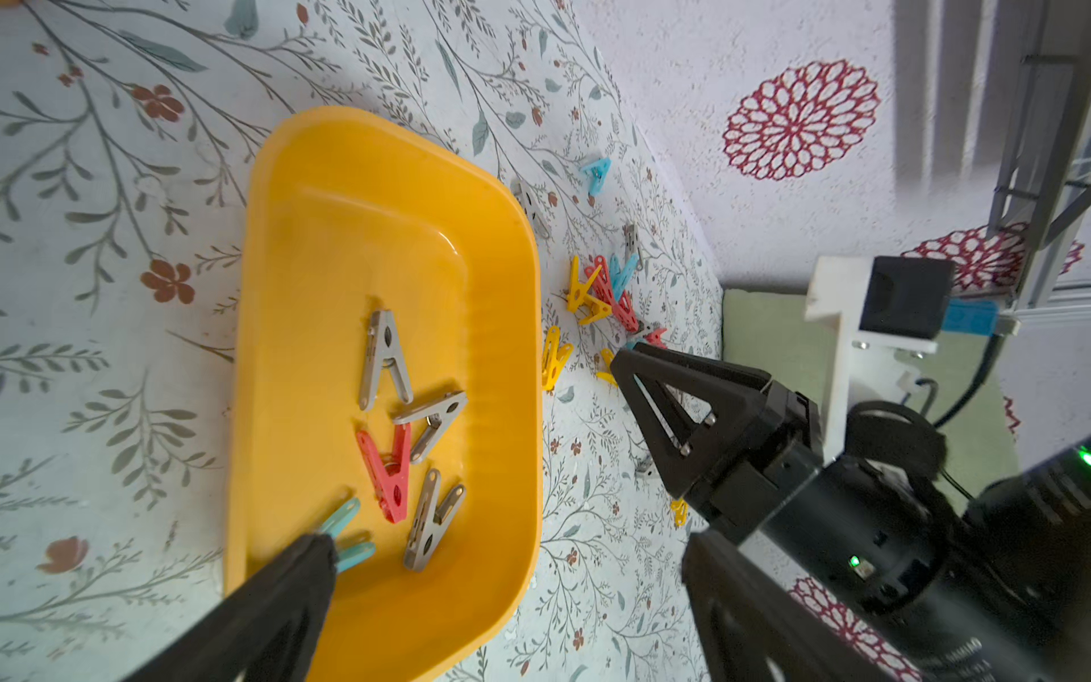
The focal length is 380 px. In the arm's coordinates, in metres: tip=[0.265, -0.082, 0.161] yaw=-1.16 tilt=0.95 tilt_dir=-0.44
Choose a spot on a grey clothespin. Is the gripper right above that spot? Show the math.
Grey clothespin: at (384, 346)
Going straight down, the gripper lands at: (311, 464)
Offset right in the image ~ 0.035 m
Offset up in the image ~ 0.058 m
Image right, in the arm's axes = (cos(yaw), sin(yaw)) = (cos(-1.16), sin(-1.16)) = (0.399, -0.917)
Image up, in the arm's axes = (-sin(yaw), cos(yaw)) = (0.917, 0.399)
Move = offset right * image right + offset up * image up = 0.035 * (0.399, -0.917) + 0.058 * (0.917, 0.399) = (0.067, -0.009) m
Target = tip + move = (0.265, -0.082) + (0.067, -0.009) = (0.332, -0.091) m
Distance to move = sqrt(0.067**2 + (-0.009)**2) = 0.068 m
Lined up (within 0.02 m)? 0.068 >= 0.02, so no
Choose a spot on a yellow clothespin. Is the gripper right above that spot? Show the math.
Yellow clothespin: at (554, 356)
Going straight down, the gripper lands at: (311, 464)
Offset right in the image ~ 0.205 m
Offset up in the image ~ 0.059 m
Image right, in the arm's axes = (cos(yaw), sin(yaw)) = (cos(-1.16), sin(-1.16)) = (0.399, -0.917)
Image up, in the arm's axes = (-sin(yaw), cos(yaw)) = (0.917, 0.399)
Move = offset right * image right + offset up * image up = 0.205 * (0.399, -0.917) + 0.059 * (0.917, 0.399) = (0.136, -0.164) m
Target = tip + move = (0.265, -0.082) + (0.136, -0.164) = (0.401, -0.246) m
Distance to move = sqrt(0.136**2 + (-0.164)**2) = 0.213 m
Lined up (within 0.02 m)? 0.213 >= 0.02, so no
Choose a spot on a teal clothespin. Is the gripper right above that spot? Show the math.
Teal clothespin: at (596, 169)
Going straight down, the gripper lands at: (311, 464)
Offset right in the image ~ 0.292 m
Offset up in the image ~ 0.264 m
Image right, in the arm's axes = (cos(yaw), sin(yaw)) = (cos(-1.16), sin(-1.16)) = (0.399, -0.917)
Image up, in the arm's axes = (-sin(yaw), cos(yaw)) = (0.917, 0.399)
Move = offset right * image right + offset up * image up = 0.292 * (0.399, -0.917) + 0.264 * (0.917, 0.399) = (0.359, -0.162) m
Target = tip + move = (0.265, -0.082) + (0.359, -0.162) = (0.624, -0.244) m
Distance to move = sqrt(0.359**2 + (-0.162)**2) = 0.394 m
Lined up (within 0.02 m)? 0.394 >= 0.02, so no
